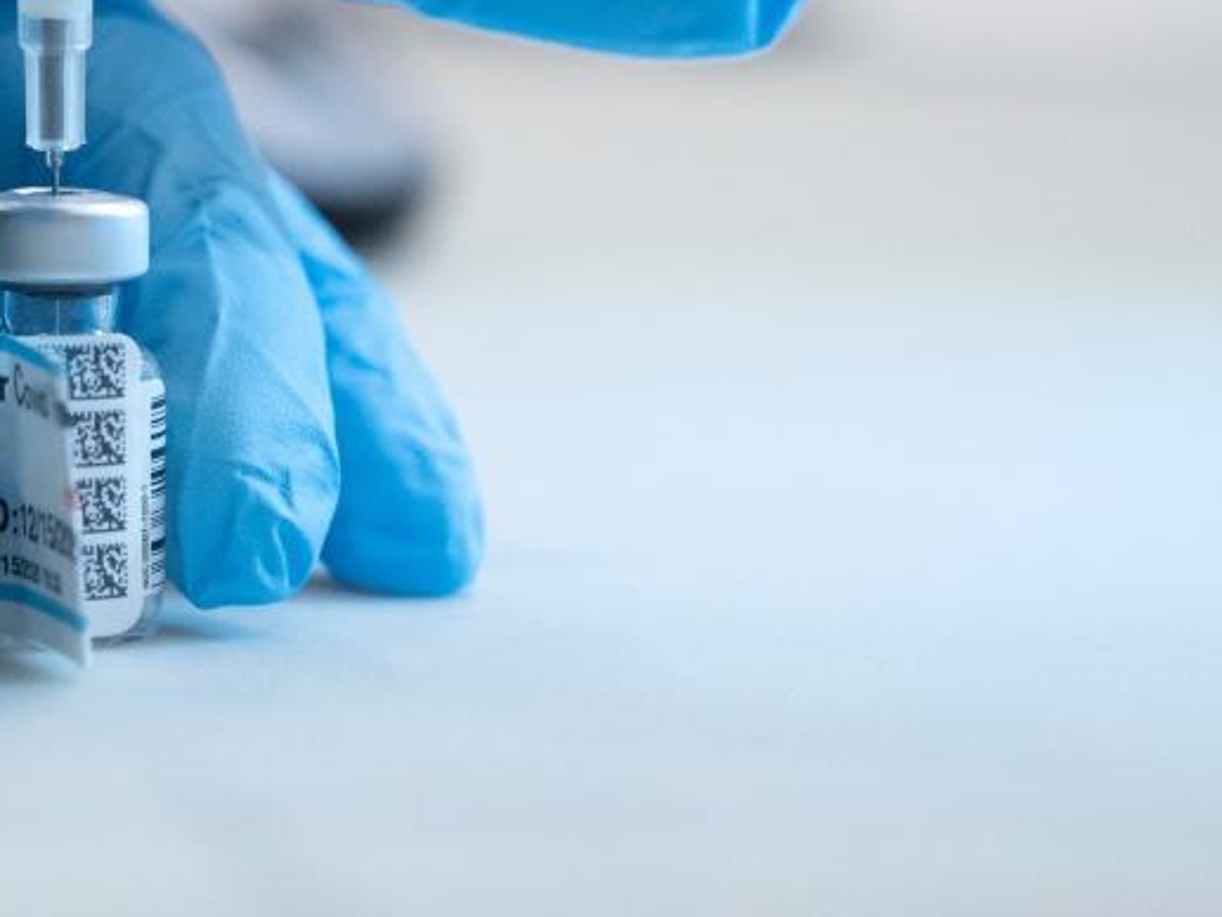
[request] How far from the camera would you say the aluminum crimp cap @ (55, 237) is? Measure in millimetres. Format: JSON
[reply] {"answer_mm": 292}
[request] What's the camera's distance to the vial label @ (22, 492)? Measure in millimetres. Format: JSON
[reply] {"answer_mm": 293}
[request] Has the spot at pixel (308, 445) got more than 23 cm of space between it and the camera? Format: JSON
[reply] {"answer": true}
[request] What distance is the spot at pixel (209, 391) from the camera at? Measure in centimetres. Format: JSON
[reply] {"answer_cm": 29.9}
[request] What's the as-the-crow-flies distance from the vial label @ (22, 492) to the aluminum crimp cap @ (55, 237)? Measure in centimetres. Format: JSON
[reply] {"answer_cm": 1.9}
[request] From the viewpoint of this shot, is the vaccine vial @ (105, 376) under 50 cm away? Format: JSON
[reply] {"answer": true}
